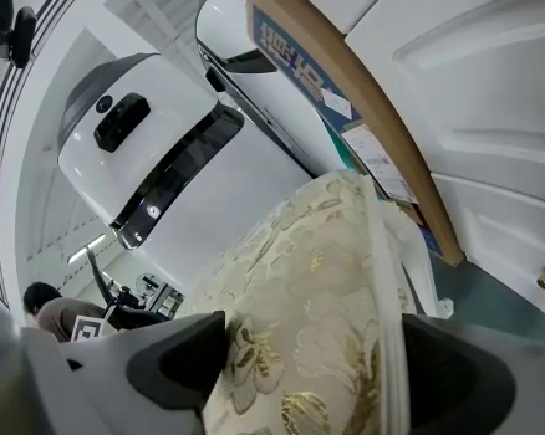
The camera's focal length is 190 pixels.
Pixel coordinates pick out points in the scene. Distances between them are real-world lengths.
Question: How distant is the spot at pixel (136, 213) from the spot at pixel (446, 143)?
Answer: Best guess: 66.8 cm.

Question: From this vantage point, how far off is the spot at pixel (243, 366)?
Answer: That's 7.3 cm.

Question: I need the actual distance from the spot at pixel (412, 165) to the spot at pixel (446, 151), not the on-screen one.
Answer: Close to 6.5 cm.

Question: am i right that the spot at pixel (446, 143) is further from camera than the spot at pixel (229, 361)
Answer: Yes

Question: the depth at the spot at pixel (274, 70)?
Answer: About 45.7 cm from the camera.

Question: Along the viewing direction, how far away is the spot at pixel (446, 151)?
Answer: The spot at pixel (446, 151) sits about 17.8 cm away.

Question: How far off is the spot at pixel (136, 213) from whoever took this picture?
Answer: Roughly 47.4 cm from the viewpoint.

